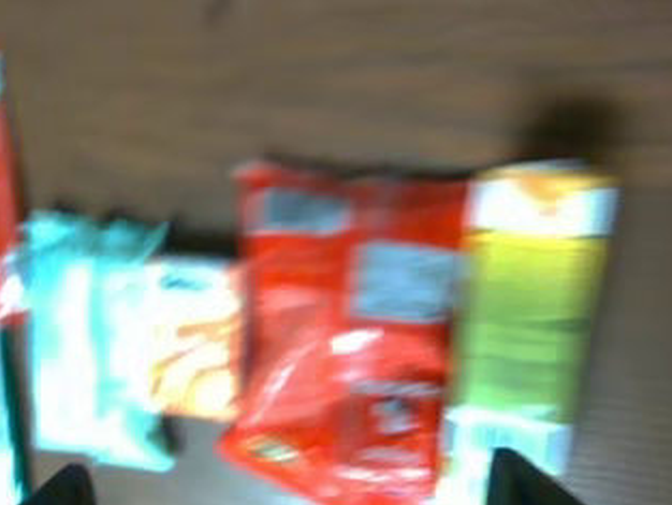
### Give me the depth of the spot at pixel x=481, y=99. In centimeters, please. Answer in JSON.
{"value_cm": 30.5}

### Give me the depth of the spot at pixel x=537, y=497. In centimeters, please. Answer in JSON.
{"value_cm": 7.9}

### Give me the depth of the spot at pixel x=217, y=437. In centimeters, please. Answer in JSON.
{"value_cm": 35.5}

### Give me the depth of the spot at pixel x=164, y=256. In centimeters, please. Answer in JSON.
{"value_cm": 33.8}

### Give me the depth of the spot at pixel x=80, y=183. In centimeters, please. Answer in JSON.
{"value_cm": 36.5}

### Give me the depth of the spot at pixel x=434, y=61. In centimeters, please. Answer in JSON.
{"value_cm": 30.9}

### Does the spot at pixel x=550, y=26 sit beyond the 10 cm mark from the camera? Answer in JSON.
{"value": true}

